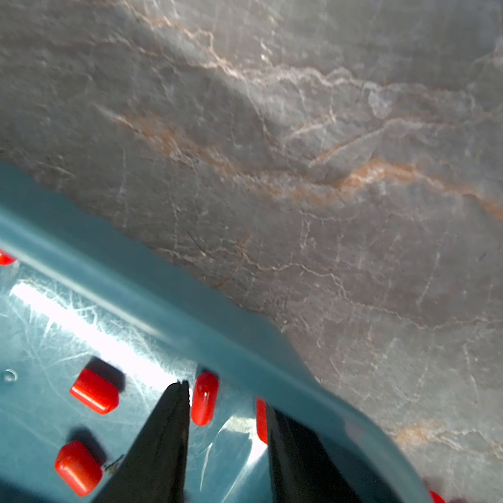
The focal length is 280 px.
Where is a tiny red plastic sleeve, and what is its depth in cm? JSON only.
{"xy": [94, 392], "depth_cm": 10.6}
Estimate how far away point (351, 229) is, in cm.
11.2
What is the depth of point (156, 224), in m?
0.107
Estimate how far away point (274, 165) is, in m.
0.106
